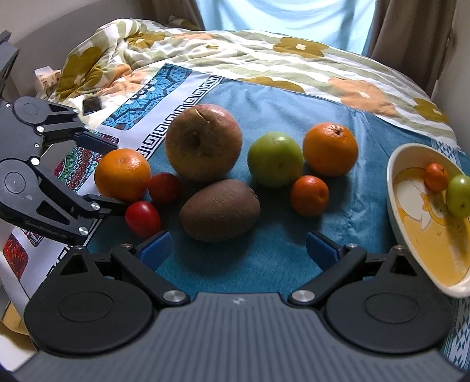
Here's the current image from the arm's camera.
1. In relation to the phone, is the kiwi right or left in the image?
right
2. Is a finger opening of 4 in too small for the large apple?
no
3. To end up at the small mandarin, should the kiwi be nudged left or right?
right
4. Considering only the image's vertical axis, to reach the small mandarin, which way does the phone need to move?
down
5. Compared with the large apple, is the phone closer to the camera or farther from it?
farther
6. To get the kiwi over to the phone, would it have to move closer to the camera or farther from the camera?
farther
